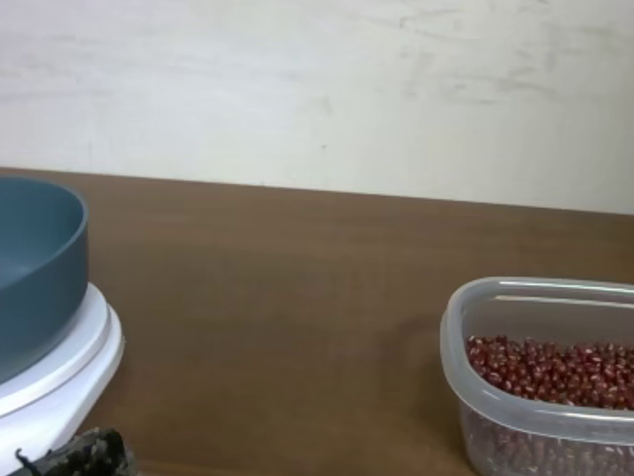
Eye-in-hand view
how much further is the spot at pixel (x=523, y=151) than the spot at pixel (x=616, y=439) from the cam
around 35.6 centimetres
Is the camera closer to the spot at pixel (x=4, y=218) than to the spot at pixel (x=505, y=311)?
no
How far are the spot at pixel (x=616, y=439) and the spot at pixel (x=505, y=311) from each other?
around 11.2 centimetres
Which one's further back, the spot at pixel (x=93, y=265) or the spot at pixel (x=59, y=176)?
the spot at pixel (x=59, y=176)
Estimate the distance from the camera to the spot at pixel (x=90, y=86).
around 63.5 centimetres
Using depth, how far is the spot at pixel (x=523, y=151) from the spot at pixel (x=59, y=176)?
around 52.4 centimetres
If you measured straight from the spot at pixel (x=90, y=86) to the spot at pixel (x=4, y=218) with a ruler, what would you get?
around 29.4 centimetres
